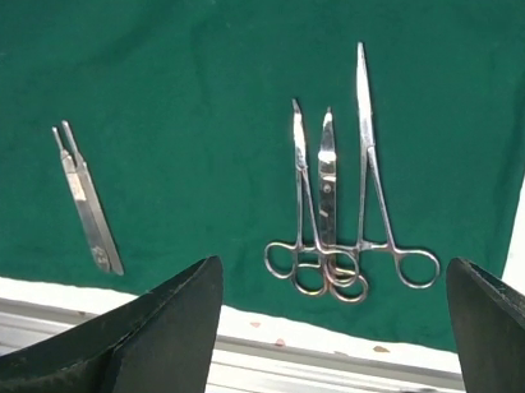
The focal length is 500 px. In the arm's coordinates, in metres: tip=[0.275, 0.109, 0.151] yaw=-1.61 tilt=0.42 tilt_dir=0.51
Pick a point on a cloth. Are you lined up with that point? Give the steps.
Cloth: at (159, 19)
Where the gripper would land: (394, 111)
Error right in the image ~ -0.128 m
Error up in the image ~ 0.043 m
Image right, in the arm's axes = (cos(yaw), sin(yaw)) = (cos(-1.61), sin(-1.61)) = (-0.039, -0.999)
Image up, in the arm's axes = (-sin(yaw), cos(yaw)) = (0.999, -0.039)
Move = error right * image right + error up * image up = -0.128 * (-0.039, -0.999) + 0.043 * (0.999, -0.039) = (0.048, 0.126) m
Goal = tip + move = (0.275, 0.109) + (0.048, 0.126) = (0.323, 0.235) m
Length of the move = sqrt(0.048**2 + 0.126**2) = 0.135 m
Lined up (within 0.02 m)? 0.135 >= 0.02, so no
